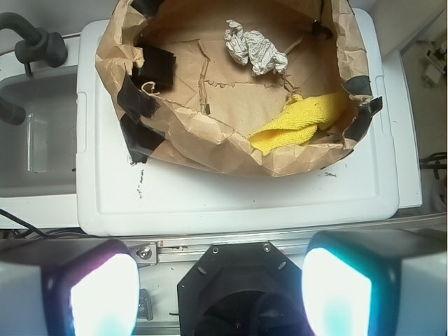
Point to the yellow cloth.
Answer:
[301,122]

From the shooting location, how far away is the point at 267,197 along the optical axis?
0.970 feet

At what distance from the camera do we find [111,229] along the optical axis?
0.29 meters

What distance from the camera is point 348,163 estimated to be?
0.30 m

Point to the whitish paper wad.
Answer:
(253, 49)

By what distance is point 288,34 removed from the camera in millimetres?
293

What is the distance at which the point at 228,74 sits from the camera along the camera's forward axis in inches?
11.50

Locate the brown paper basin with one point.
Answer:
(204, 136)

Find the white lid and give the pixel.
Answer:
(231, 196)
